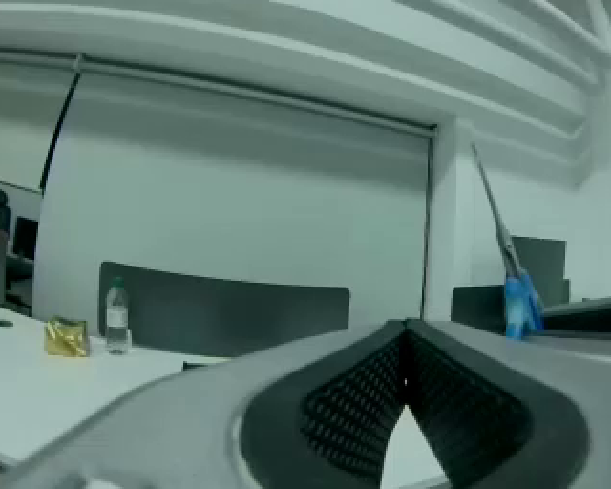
The distance from the camera to point <409, 75> is one hundred thirteen centimetres.
From the camera's viewpoint, the farther of point <380, 304> and point <539, 12> is point <380, 304>.
The distance between the camera and point <522, 157> comes out to one hundred twenty-two centimetres.
Given point <386, 39> and point <568, 197>, the farther one from the lens is point <568, 197>.
Point <386, 39> and point <568, 197> sit about one hundred forty-eight centimetres from each other.
Relative to the camera, point <510, 18> sits at a depth of one hundred five centimetres.
